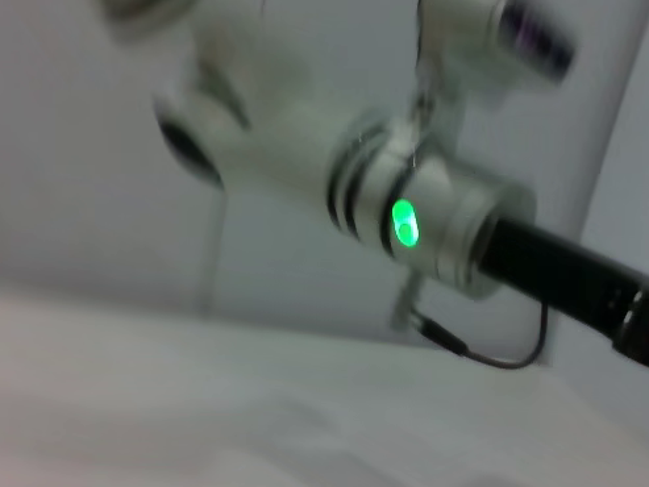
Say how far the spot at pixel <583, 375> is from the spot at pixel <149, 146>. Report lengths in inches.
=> About 17.0 inches.
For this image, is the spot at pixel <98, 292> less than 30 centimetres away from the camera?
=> No.
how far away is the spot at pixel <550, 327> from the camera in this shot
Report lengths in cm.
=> About 76.4 centimetres.
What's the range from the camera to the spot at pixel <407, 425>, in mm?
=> About 599 millimetres.
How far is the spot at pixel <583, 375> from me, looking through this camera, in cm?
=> About 71.9 centimetres.
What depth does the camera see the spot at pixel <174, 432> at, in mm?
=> About 516 millimetres.
